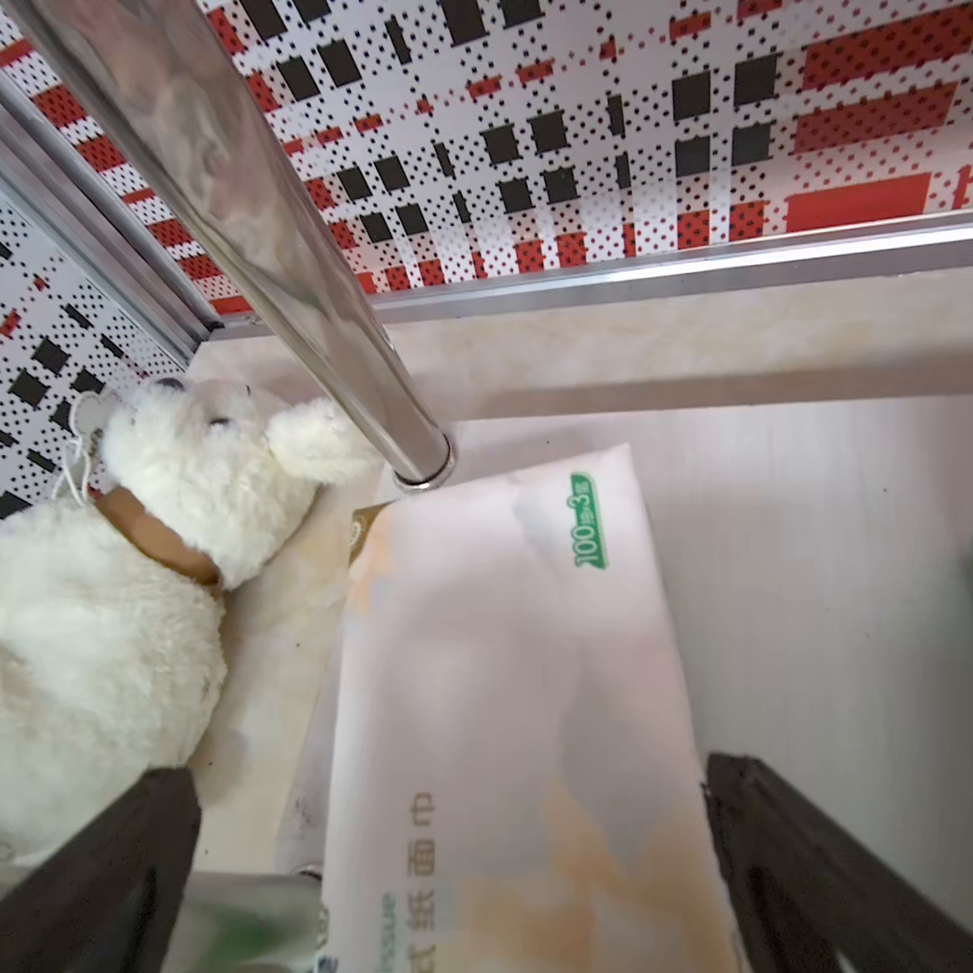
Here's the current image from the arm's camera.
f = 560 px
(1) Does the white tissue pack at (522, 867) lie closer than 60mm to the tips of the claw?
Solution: Yep.
